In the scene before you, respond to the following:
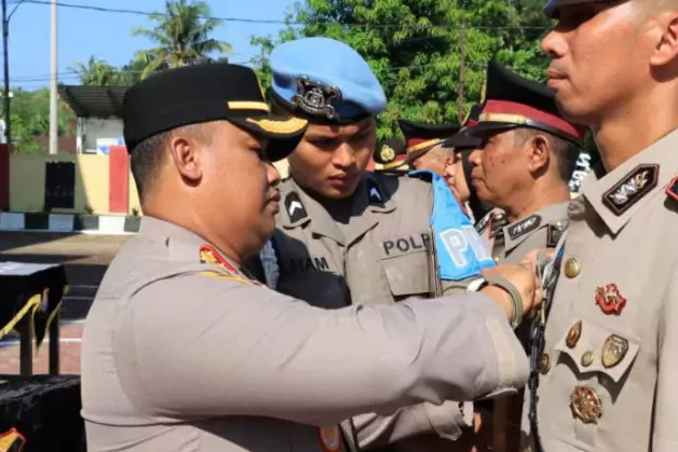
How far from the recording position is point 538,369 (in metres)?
1.90

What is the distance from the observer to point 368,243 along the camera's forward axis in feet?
9.54

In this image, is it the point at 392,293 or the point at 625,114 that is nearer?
the point at 625,114

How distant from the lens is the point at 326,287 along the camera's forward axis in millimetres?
2740

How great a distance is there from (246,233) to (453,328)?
1.62 feet

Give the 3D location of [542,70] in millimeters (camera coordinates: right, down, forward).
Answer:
(6899, -5297, 33229)

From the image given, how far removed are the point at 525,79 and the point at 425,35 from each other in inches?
1073

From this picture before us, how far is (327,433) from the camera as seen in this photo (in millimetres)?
1787

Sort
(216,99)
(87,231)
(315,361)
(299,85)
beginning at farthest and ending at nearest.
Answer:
(87,231) > (299,85) > (216,99) > (315,361)

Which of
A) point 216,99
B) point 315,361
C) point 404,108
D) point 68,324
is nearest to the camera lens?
point 315,361

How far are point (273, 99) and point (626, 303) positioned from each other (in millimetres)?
1507

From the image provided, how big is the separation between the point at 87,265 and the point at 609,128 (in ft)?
50.9

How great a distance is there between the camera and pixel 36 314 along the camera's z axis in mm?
5942

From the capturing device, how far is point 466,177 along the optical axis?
5.86 metres

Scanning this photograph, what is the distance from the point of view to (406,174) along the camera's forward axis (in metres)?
3.28

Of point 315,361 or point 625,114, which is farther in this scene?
point 625,114

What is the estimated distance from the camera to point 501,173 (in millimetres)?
3658

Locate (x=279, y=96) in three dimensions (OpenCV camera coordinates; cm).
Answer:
(-18, -39, 286)

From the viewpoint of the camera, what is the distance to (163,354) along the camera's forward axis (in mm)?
1548

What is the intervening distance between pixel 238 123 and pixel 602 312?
0.74 m

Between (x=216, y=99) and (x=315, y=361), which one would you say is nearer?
(x=315, y=361)

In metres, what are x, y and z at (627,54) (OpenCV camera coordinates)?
(0.52, -0.31, 1.76)

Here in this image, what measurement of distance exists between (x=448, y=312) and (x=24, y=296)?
4717 mm
